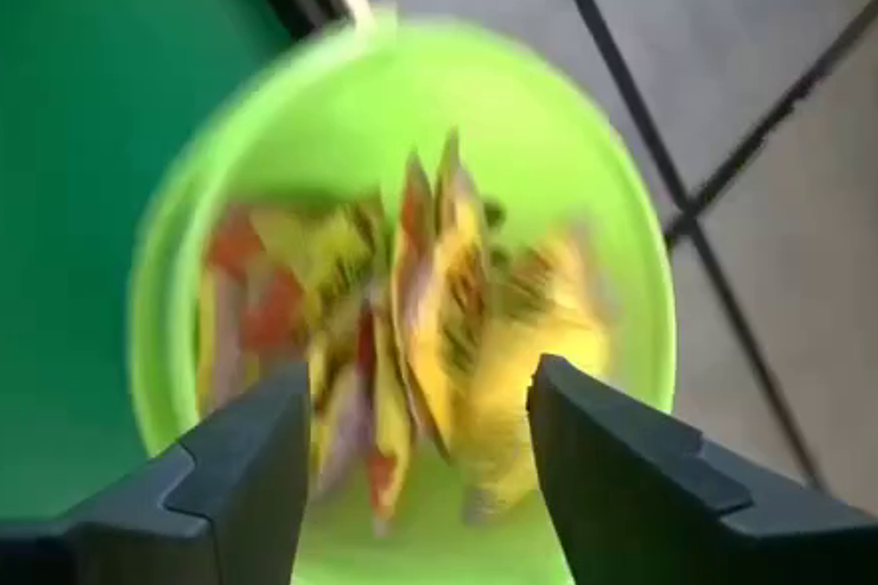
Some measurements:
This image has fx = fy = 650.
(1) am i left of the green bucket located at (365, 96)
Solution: No.
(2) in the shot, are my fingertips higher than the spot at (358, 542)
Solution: Yes.
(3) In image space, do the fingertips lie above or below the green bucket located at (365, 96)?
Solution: Below.
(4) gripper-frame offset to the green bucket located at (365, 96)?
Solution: Left by 1.1 centimetres / up by 4.0 centimetres / forward by 7.5 centimetres.
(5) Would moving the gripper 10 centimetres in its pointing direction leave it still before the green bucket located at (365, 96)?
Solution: No.
